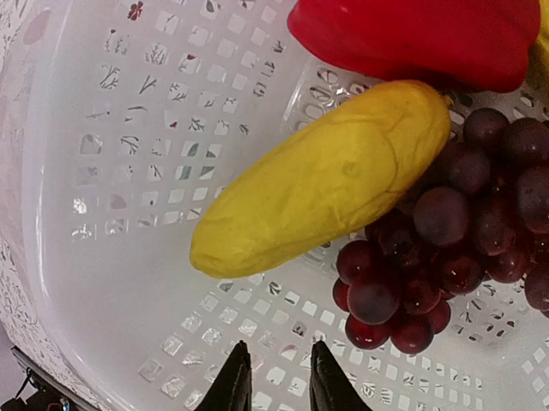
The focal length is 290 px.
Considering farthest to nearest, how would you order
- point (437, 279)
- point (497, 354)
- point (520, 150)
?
point (497, 354), point (437, 279), point (520, 150)

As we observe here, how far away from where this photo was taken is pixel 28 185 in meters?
0.066

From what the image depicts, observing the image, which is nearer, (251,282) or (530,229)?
(530,229)

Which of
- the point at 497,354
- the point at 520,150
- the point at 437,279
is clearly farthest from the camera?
the point at 497,354

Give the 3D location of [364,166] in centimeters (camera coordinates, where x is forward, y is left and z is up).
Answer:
(8.2, -2.6, 1.1)

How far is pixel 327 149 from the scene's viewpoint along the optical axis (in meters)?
0.086

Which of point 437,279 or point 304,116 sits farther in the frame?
point 304,116

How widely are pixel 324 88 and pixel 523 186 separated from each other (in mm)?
97

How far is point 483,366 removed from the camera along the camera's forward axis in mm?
136

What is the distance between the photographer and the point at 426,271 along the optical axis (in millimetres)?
103

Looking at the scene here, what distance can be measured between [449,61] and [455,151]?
0.033 metres

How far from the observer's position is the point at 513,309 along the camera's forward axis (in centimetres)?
12.4

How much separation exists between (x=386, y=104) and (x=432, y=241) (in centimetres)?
4.9

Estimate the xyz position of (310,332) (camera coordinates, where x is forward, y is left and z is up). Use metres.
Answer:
(0.159, -0.020, -0.075)

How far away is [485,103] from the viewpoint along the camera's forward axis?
0.355ft

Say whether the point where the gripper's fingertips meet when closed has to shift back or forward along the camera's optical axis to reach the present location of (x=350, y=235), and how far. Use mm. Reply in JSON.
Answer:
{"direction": "forward", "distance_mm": 52}

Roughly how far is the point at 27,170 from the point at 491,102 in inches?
7.34

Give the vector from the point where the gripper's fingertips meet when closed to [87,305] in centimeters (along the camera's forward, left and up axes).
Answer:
(0.4, 7.8, 1.1)

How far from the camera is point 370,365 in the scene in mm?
153

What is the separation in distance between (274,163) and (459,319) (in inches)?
5.50

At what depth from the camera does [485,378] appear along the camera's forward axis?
136 millimetres

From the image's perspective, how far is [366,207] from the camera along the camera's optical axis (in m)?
0.089

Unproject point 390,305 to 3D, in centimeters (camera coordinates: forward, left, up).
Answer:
(10.2, -4.4, -3.9)

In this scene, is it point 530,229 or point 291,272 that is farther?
point 291,272

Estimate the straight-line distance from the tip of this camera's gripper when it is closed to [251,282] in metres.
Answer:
0.075

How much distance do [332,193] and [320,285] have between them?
0.283 ft

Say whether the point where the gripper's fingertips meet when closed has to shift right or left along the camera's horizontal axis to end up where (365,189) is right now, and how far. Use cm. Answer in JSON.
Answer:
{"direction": "right", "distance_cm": 2.6}
